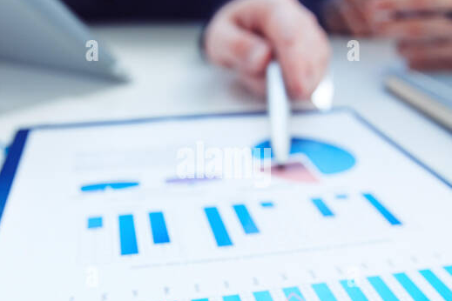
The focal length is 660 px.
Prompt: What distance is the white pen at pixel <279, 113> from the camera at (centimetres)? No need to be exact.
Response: 36 cm

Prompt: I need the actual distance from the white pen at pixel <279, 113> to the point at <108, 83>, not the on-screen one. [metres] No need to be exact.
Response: 0.16 m

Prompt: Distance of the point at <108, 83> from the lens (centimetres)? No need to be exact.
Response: 47 cm

